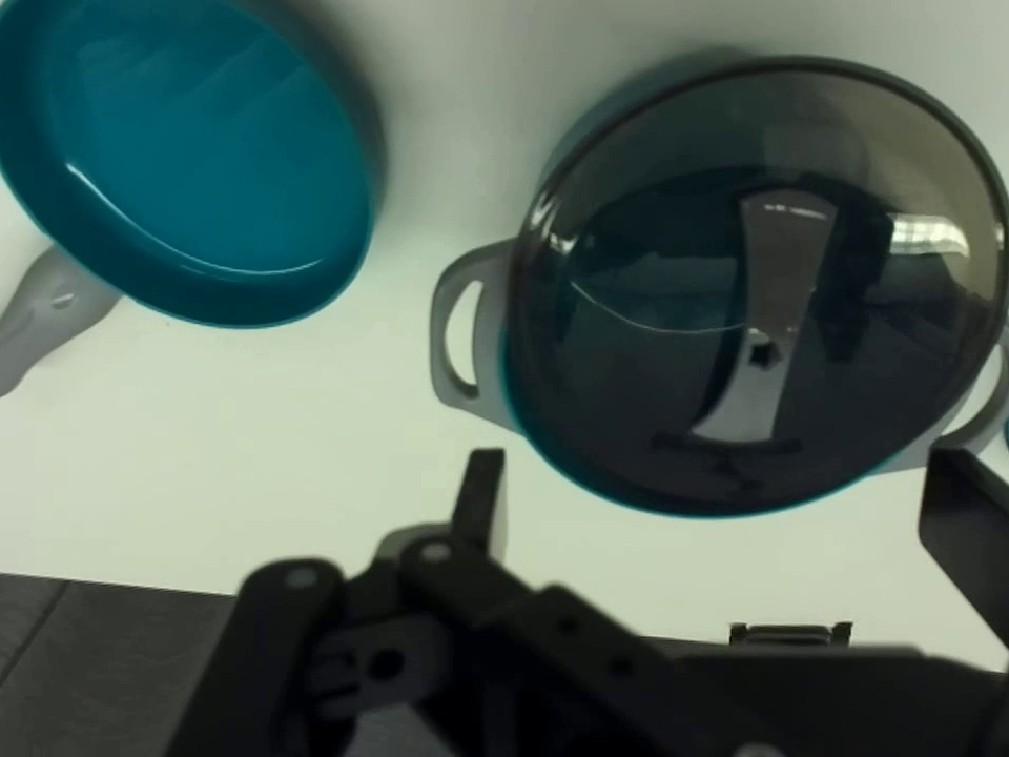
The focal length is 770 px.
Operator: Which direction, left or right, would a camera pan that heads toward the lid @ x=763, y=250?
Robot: right
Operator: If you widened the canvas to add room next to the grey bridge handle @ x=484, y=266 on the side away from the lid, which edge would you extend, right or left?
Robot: left
